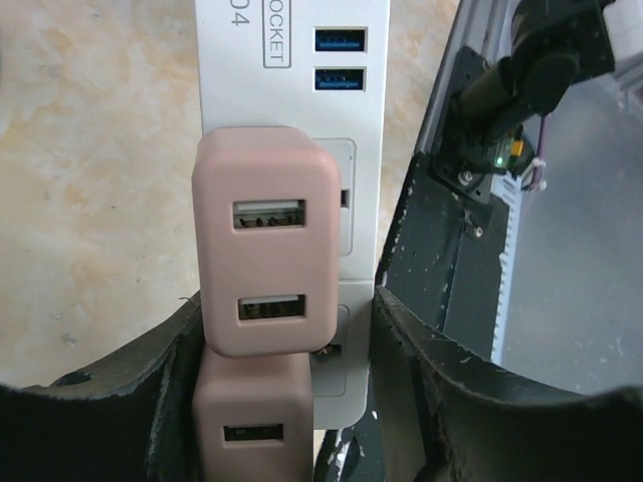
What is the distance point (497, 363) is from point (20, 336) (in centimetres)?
34.4

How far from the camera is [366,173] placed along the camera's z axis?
118 millimetres

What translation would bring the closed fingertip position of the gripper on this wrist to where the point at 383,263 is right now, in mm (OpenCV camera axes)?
(58, -1, 201)

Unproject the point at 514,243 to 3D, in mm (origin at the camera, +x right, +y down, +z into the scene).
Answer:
(189, 2, 436)

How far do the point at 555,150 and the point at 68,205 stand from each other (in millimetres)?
523

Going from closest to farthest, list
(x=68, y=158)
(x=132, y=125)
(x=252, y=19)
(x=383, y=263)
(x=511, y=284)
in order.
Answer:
(x=252, y=19), (x=68, y=158), (x=132, y=125), (x=383, y=263), (x=511, y=284)

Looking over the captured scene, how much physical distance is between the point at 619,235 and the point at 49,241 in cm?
59.8

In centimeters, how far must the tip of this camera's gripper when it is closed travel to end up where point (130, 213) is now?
16.2

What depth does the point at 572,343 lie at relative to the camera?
430 millimetres

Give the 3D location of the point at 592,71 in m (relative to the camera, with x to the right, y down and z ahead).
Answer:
(0.213, -0.134, 0.352)

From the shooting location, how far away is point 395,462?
0.359ft

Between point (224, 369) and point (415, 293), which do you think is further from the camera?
point (415, 293)

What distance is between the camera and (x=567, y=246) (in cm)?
48.1

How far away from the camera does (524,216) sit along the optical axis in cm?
45.9

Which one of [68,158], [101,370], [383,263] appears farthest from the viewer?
[383,263]

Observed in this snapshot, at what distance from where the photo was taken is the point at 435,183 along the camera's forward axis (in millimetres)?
410

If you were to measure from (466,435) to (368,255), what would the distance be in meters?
0.068

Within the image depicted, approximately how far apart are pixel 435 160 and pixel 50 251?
1.055 feet

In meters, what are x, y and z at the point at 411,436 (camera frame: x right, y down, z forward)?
(0.019, 0.042, 0.095)

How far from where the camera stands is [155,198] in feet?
0.900

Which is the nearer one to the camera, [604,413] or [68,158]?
[604,413]

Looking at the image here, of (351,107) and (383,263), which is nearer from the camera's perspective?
(351,107)

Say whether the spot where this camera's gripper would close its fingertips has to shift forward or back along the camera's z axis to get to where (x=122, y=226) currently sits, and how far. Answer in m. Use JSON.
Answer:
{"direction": "forward", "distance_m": 0.109}

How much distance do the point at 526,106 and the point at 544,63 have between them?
0.161ft

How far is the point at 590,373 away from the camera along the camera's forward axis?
429mm

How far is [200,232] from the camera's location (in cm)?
7.6

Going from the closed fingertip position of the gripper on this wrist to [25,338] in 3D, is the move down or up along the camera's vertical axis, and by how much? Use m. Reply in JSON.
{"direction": "down", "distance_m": 0.032}
